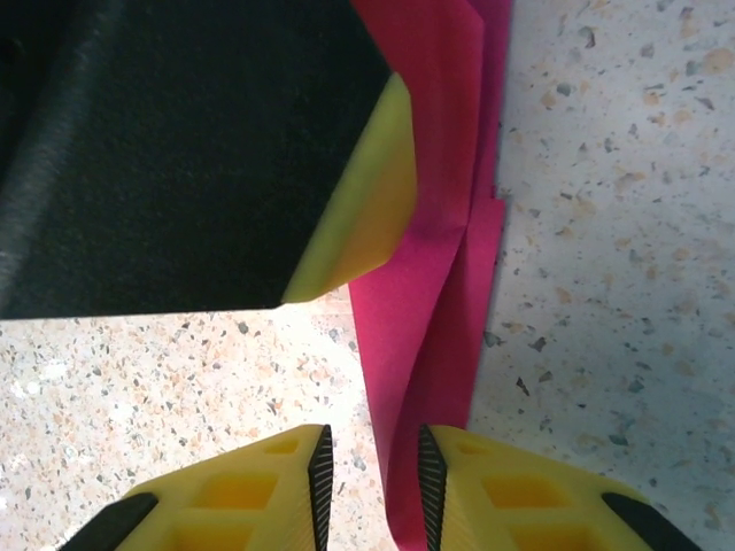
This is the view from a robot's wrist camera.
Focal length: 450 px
Prompt: Distance the end effector must still advance to draw even with the paper at (419,309)?
Response: 2.2cm

Prompt: In image terms, is the paper at (419,309) left of the end effector? Yes or no?
Response: No

Prompt: camera image wise should i go up or down to be aiming at the paper at (419,309)
Response: Up

